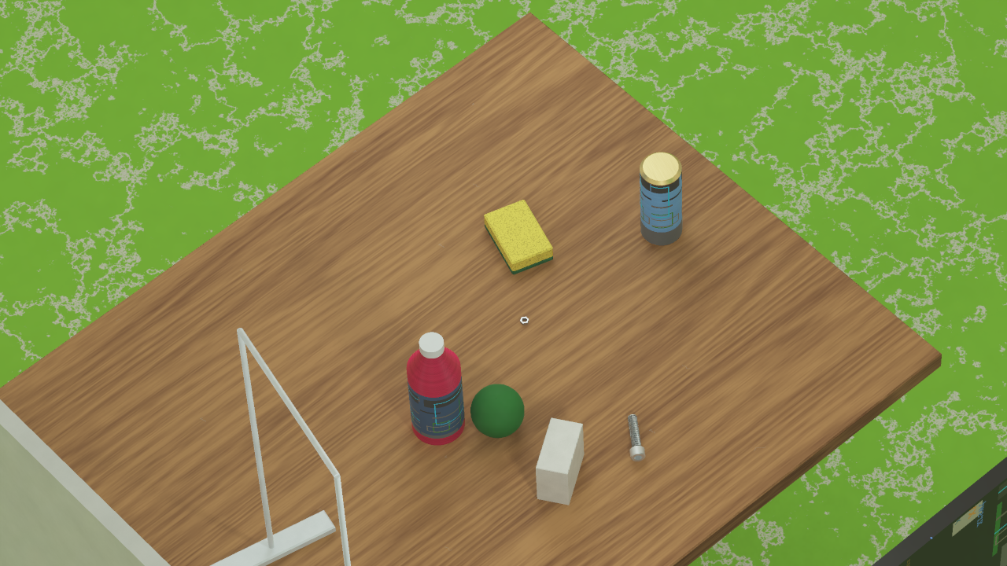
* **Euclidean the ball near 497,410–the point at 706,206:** 0.4 metres
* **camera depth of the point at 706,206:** 5.5 metres
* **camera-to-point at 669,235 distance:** 5.5 metres
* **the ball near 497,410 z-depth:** 5.3 metres
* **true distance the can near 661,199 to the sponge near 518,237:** 0.2 metres
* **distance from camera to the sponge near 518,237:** 5.5 metres
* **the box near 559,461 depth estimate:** 5.2 metres
